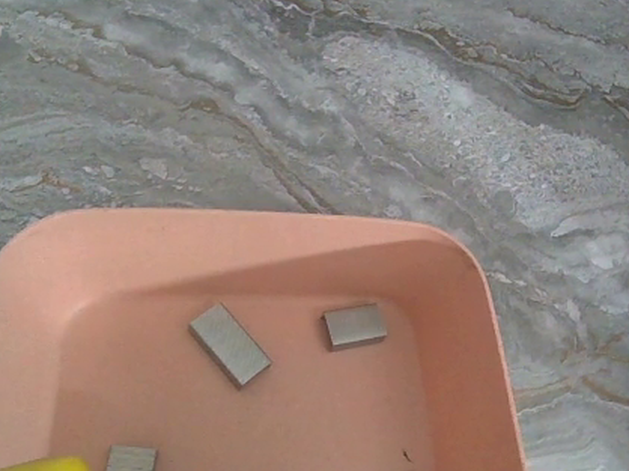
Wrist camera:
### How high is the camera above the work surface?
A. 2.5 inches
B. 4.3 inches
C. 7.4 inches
C. 7.4 inches

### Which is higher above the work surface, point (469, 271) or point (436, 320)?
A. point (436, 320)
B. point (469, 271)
B. point (469, 271)

